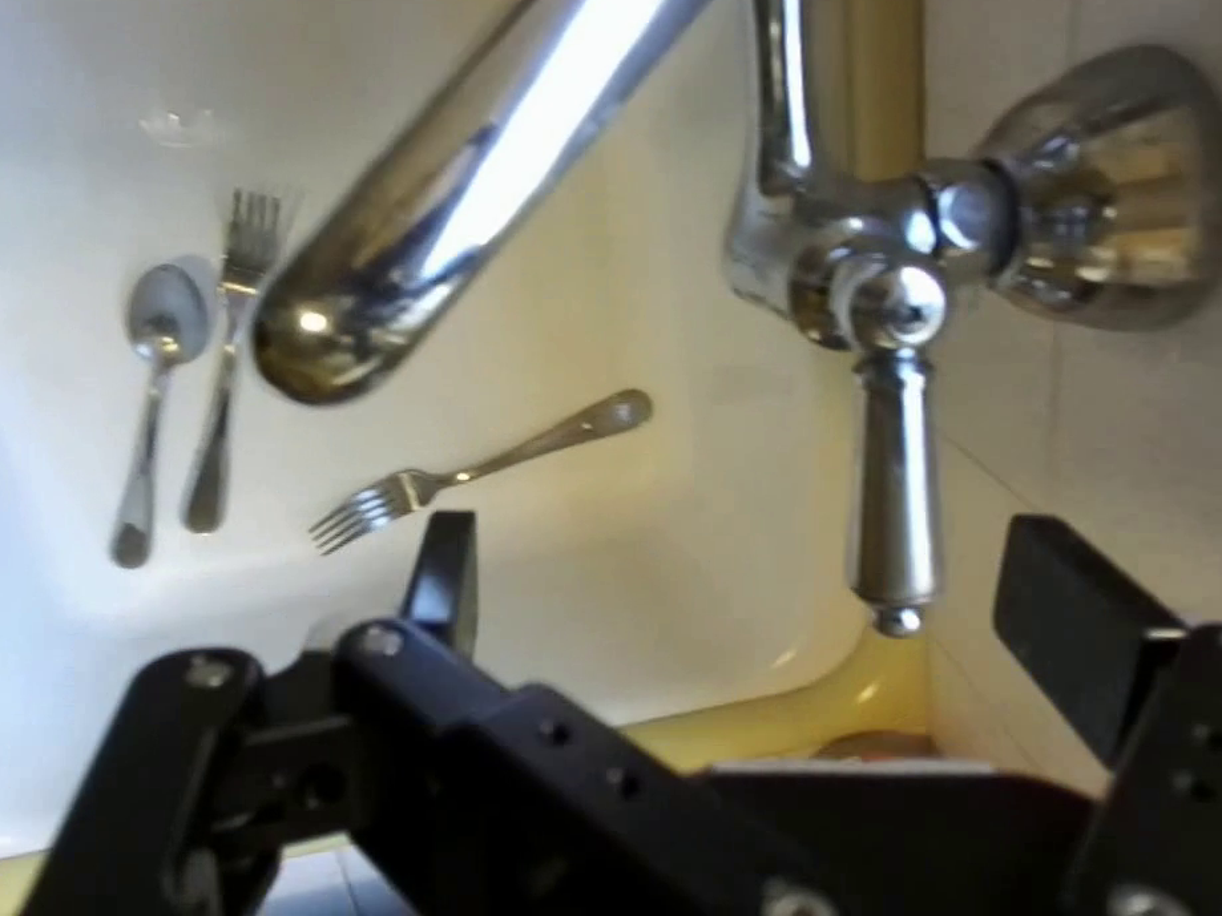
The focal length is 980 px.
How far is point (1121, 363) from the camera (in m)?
0.269
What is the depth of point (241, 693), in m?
0.104
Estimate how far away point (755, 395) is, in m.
0.524
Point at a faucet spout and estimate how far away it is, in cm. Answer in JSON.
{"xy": [475, 186], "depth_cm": 16.7}
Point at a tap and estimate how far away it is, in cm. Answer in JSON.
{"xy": [823, 237], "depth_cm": 20.5}
